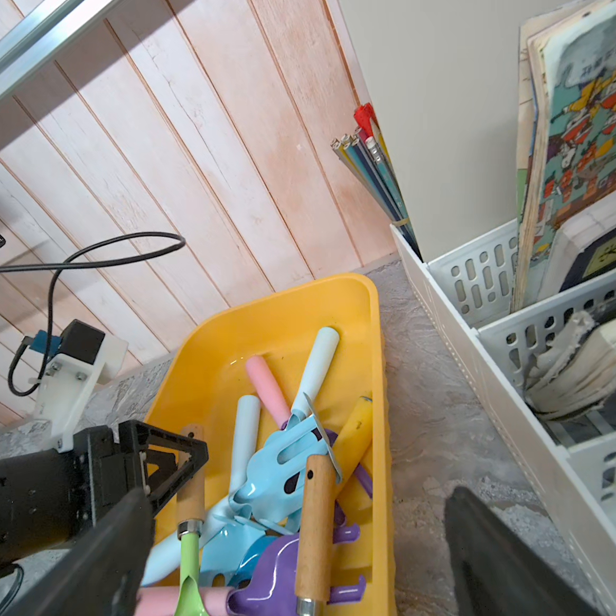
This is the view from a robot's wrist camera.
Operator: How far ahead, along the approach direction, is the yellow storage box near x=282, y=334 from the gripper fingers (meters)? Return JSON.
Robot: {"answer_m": 0.309}
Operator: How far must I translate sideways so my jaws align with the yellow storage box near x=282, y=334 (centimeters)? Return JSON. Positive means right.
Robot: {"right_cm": -2.7}
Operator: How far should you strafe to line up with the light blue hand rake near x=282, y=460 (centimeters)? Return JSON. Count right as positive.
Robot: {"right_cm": -1.9}
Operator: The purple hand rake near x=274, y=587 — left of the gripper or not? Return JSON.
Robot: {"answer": true}
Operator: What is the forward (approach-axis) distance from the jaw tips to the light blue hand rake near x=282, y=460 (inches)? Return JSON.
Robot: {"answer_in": 6.2}
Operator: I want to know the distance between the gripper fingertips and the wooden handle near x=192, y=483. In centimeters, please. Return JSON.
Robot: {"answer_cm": 23.5}
